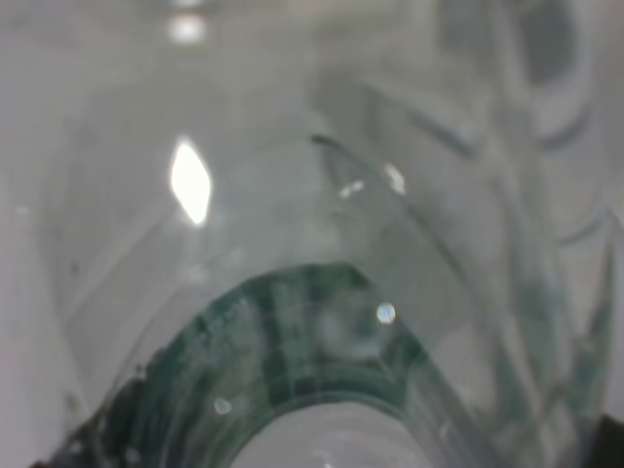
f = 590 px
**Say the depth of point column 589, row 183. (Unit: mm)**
225

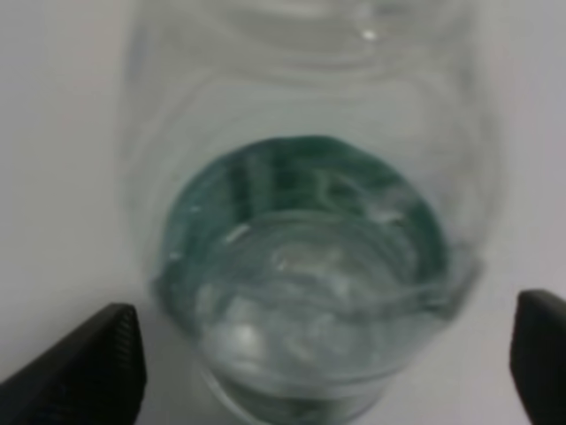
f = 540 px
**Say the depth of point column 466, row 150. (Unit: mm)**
215

